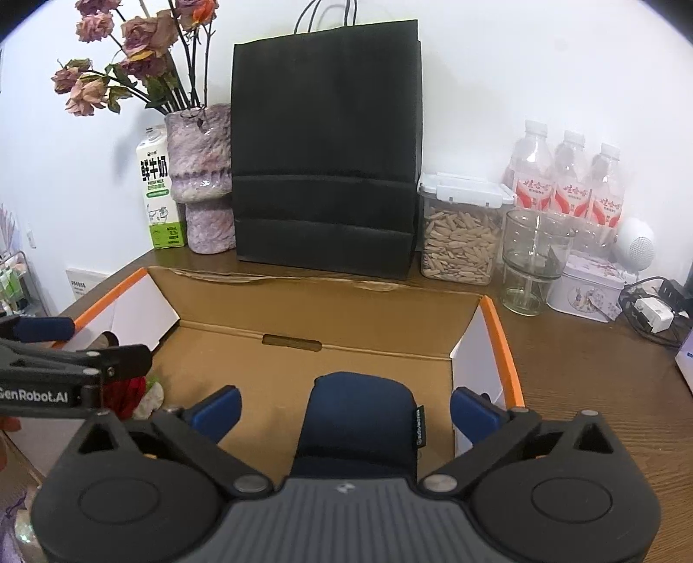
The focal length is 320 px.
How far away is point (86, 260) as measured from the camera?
808 mm

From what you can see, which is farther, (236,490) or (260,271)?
(260,271)

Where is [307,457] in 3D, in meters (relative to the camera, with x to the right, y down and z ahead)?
(-0.021, 0.078, 0.162)

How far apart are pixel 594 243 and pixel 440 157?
10.17 inches

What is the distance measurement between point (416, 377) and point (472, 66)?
418mm

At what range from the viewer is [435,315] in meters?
0.254

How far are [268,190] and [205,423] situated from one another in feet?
1.209

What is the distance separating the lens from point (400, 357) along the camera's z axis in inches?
11.05

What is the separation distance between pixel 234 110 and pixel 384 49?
8.29 inches

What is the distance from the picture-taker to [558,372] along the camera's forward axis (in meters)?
0.258

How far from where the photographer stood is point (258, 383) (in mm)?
257

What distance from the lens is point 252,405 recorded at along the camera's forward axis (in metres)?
0.238

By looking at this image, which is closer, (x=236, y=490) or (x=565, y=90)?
(x=236, y=490)

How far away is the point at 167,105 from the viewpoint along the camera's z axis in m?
0.367

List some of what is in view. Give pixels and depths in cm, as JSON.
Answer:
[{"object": "dark blue pouch", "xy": [360, 422], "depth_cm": 17.8}, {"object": "tin", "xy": [587, 290], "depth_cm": 31.7}, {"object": "rose", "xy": [130, 392], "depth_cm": 19.0}]

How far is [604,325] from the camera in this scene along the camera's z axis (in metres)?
0.319

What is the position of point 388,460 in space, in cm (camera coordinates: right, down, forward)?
(2.2, 7.8, 15.9)

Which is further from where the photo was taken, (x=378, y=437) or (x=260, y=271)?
(x=260, y=271)
